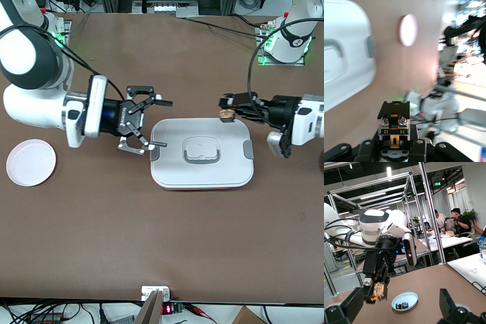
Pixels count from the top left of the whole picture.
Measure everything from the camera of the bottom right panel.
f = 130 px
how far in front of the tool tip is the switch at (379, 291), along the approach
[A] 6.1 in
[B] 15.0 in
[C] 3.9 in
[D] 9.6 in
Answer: D
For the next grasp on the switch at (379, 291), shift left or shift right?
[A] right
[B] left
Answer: B
